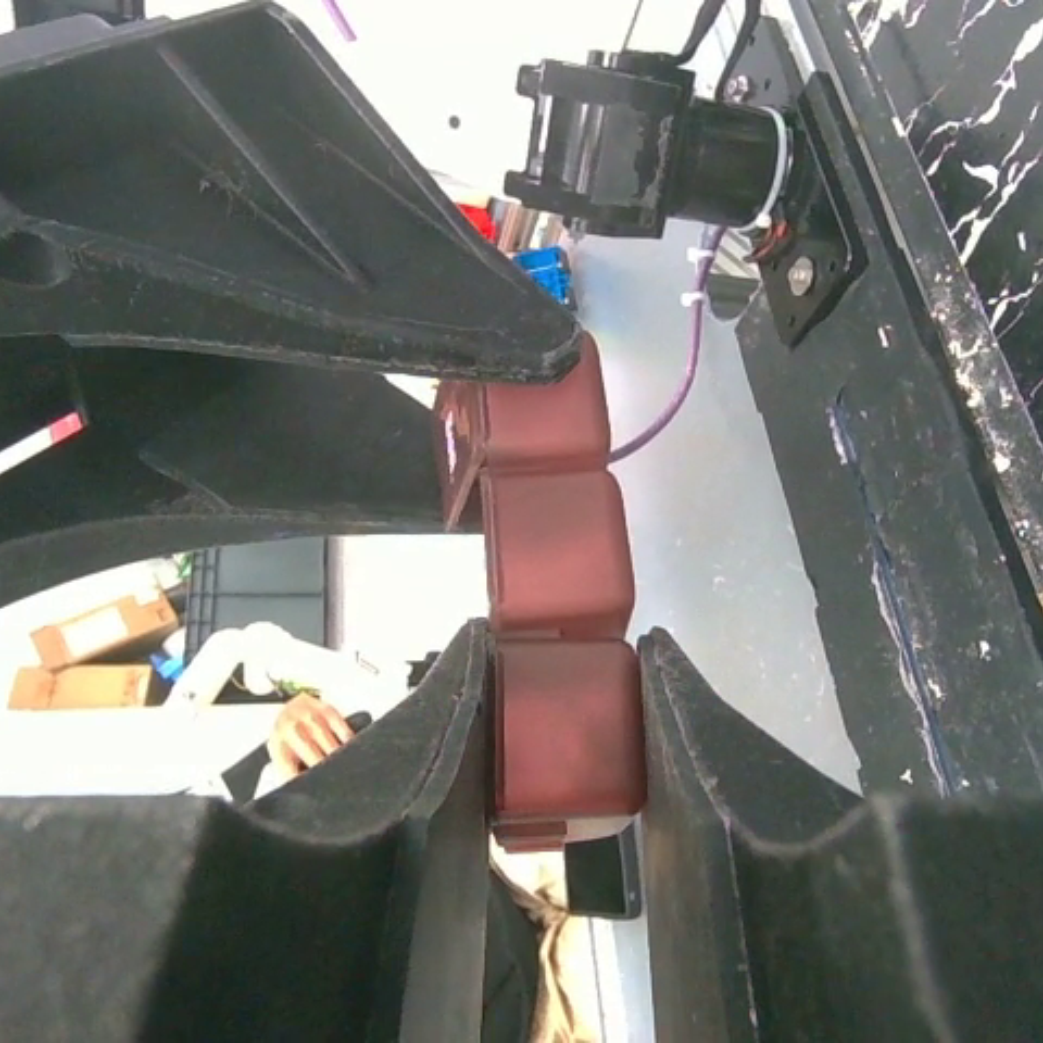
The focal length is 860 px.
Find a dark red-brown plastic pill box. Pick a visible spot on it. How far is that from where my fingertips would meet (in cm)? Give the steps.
Where the fingertips would meet: pixel (574, 643), depth ≈ 14.9 cm
Dark red-brown plastic pill box: pixel (561, 576), depth ≈ 13.0 cm
Ahead = object depth - fingertip depth = 13.0 - 14.9 = -1.9 cm
Right of the fingertips ≈ -0.2 cm
Down from the fingertips ≈ -1.3 cm
Distance = √(ahead² + right² + down²) = √((-1.9)² + (-0.2)² + (-1.3)²) = 2.3 cm
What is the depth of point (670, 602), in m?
0.606
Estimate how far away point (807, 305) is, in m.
0.440
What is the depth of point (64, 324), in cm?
12.0
